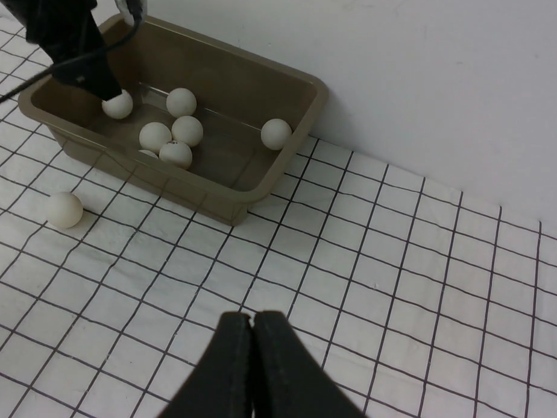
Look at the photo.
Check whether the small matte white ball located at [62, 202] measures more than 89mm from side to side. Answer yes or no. no
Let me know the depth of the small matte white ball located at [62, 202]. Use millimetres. The small matte white ball located at [62, 202] sits about 592mm away.
